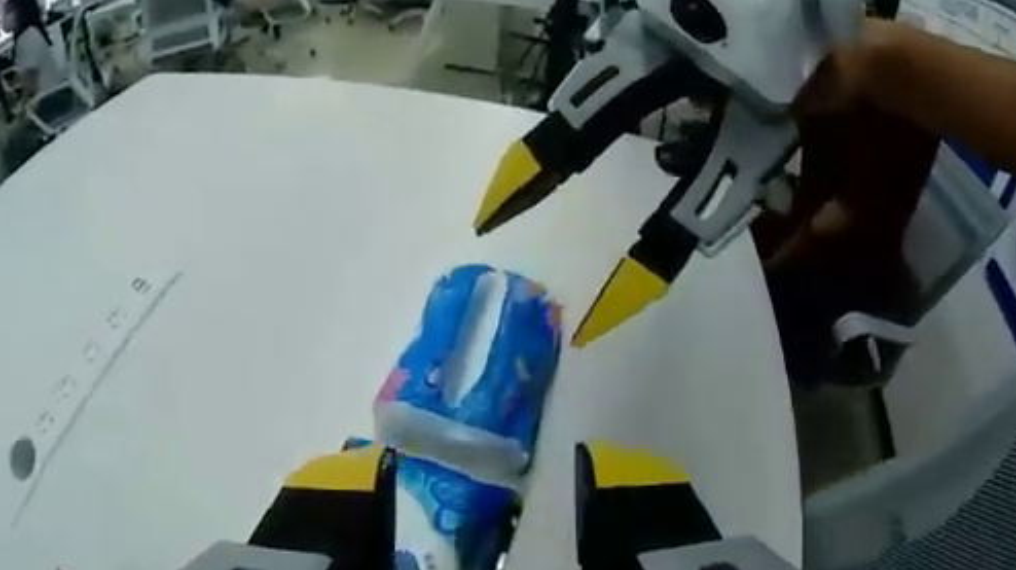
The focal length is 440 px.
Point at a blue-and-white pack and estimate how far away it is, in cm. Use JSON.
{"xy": [461, 400], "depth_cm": 22.5}
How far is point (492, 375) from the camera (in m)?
0.235
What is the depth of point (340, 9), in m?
3.829
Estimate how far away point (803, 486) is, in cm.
24.3
